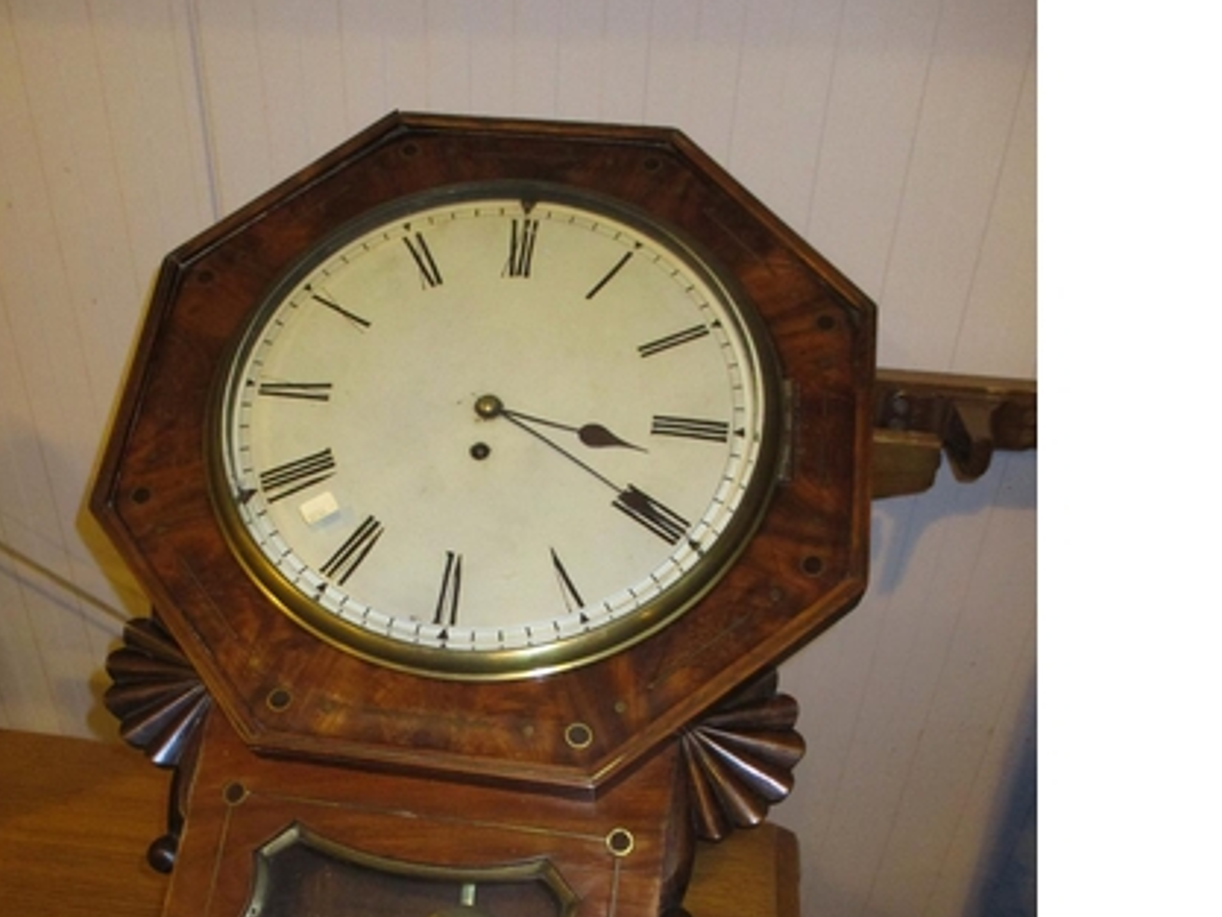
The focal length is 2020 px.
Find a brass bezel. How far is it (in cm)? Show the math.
Position in the image: (505, 654)
Opposite edges: (218, 520), (786, 391)
Apparent span = √((786 − 218)² + (520 − 391)²) = 582 px
Real span ≈ 32.4 cm
Distance from the camera = focal length × real span ÷ apparent span = 2020 × 32.4 ÷ 582 = 112.5 cm
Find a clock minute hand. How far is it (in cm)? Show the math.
Position in the image: (622, 493)
Opposite edges: (482, 396), (687, 534)
Apparent span = √((687 − 482)² + (534 − 396)²) = 247 px
Real span ≈ 13.9 cm
Distance from the camera = focal length × real span ÷ apparent span = 2020 × 13.9 ÷ 247 = 113.7 cm
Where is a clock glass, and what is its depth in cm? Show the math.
Position in the image: (493, 432)
Opposite edges: (212, 479), (780, 391)
Apparent span = √((780 − 212)² + (479 − 391)²) = 575 px
Real span ≈ 33.3 cm
Distance from the camera = focal length × real span ÷ apparent span = 2020 × 33.3 ÷ 575 = 117.0 cm
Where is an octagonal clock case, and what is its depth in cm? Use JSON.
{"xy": [461, 660], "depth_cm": 112.3}
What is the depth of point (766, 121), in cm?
136.2
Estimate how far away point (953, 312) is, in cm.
141.2
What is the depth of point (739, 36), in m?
1.335
